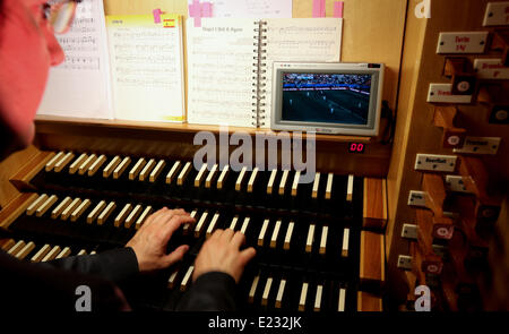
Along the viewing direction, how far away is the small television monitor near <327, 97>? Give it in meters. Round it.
1.25 m

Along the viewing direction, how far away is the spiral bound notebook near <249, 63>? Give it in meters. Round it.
1.29 m

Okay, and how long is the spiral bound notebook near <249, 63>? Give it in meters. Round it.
0.45 m

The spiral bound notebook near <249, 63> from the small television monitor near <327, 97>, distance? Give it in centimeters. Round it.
22 cm

